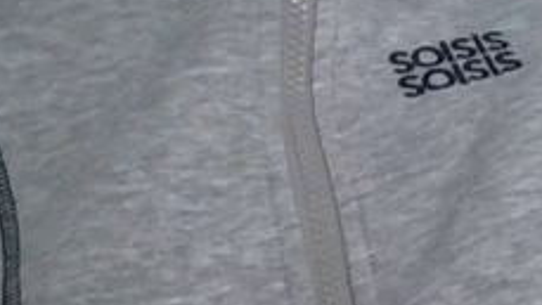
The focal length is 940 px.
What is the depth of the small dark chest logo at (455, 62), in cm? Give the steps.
True size ~ 4.1 cm
Endpoints: (395, 76), (513, 49)
Size in the image = sqrt((513 - 395)**2 + (76 - 49)**2) = 121 px
Depth = focal length * true size / size in the image = 940 * 4.1 / 121 = 31.9 cm
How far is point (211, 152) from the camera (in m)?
0.27
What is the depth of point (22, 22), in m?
0.29
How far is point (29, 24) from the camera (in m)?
0.29
